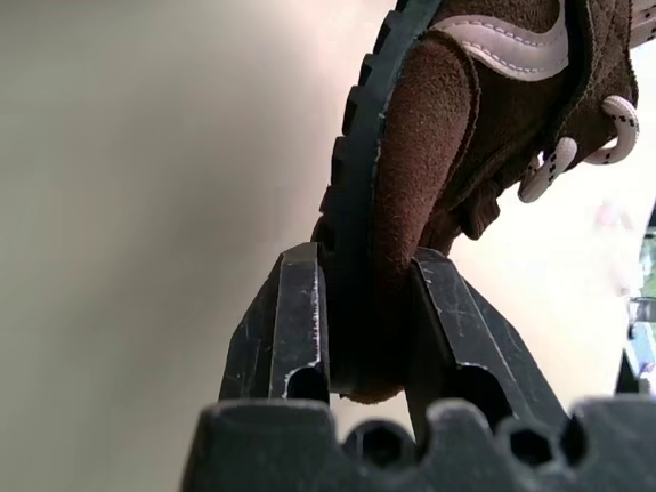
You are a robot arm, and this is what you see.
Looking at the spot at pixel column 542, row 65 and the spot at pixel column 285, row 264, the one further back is the spot at pixel column 542, row 65.
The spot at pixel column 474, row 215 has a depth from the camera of 128 mm.
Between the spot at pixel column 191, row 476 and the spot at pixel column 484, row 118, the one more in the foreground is the spot at pixel column 191, row 476.
